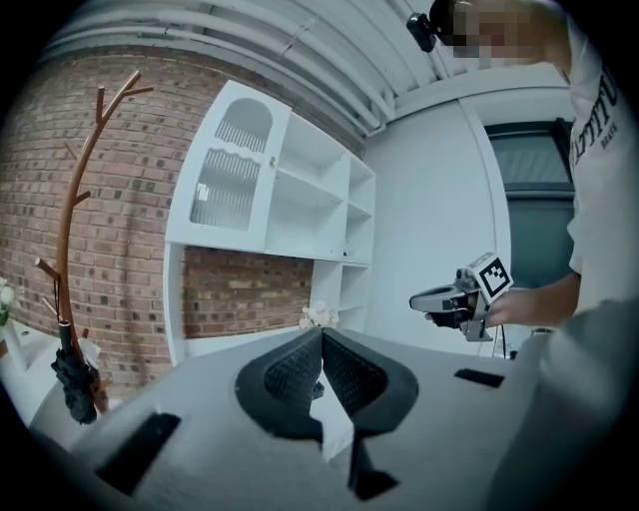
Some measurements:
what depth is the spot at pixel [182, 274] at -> 0.550 m, roughly.
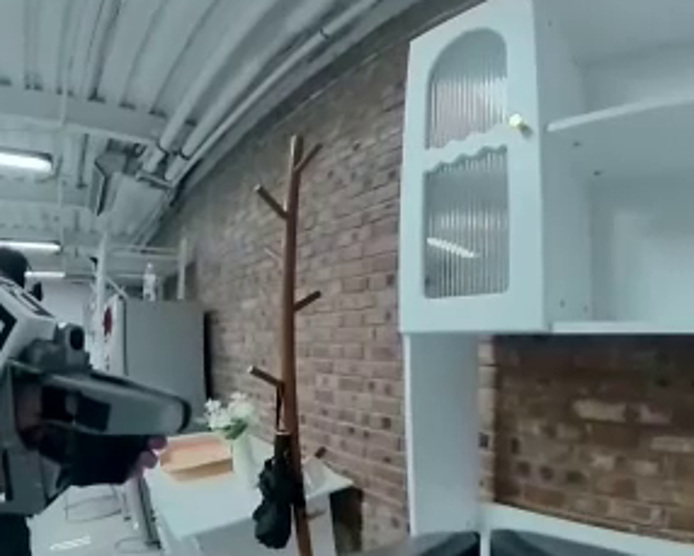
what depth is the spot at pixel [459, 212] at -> 0.620 m, roughly.
